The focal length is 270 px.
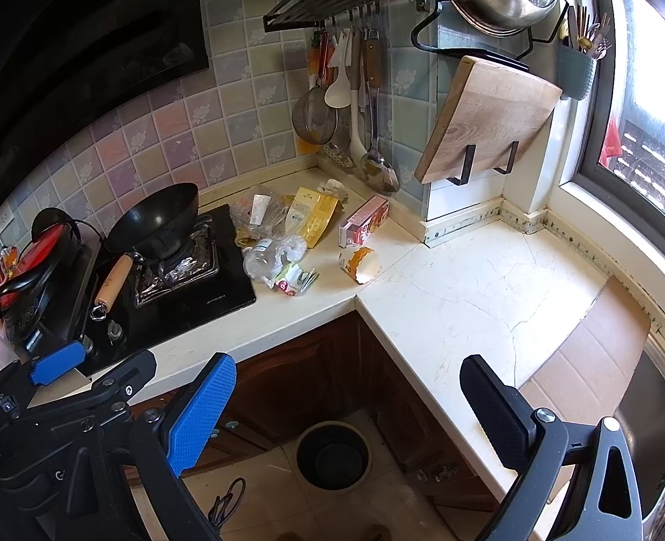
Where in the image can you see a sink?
(654, 403)

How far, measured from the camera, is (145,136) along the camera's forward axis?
0.615m

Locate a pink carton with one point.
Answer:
(365, 221)

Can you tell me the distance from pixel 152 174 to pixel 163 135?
130 mm

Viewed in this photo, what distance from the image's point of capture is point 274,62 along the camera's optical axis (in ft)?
2.207

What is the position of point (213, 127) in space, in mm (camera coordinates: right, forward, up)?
(-379, 716, 452)

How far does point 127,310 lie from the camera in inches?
18.17

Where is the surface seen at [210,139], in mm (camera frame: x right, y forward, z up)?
(-391, 737, 418)

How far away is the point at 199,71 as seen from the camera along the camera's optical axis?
22.97 inches

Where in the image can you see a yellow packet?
(314, 215)

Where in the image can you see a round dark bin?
[333,456]

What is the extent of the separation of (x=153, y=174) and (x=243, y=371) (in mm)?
681

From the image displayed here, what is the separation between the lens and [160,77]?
531mm

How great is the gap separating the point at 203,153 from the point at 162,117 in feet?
0.633

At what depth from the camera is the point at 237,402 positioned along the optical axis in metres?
0.561

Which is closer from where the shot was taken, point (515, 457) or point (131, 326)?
point (515, 457)

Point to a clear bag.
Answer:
(258, 213)

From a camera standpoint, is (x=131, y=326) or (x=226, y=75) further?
(x=226, y=75)

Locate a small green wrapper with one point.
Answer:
(293, 279)

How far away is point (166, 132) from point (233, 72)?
274 millimetres

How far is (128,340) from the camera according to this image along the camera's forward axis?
1.332ft

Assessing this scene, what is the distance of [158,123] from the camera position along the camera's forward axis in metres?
0.616

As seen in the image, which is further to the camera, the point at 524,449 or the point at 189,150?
the point at 189,150
